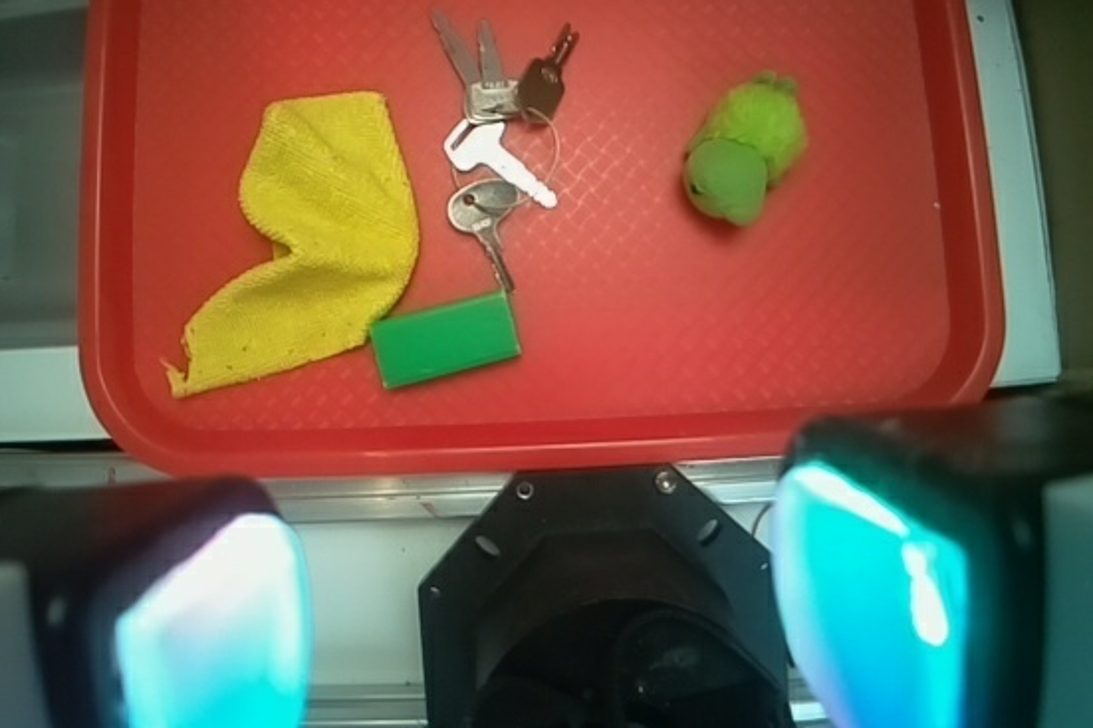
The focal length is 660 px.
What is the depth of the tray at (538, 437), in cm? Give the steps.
Actual size ≈ 44.4 cm
Opposite edges: (83, 158), (981, 125)
Size in the image = sqrt((981 - 83)^2 + (158 - 125)^2) = 899 px
Depth = focal length * actual size / size in the image = 660 * 44.4 / 899 = 32.6 cm
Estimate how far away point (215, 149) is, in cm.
32.3
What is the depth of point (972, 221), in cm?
31.1
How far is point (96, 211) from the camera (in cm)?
30.5
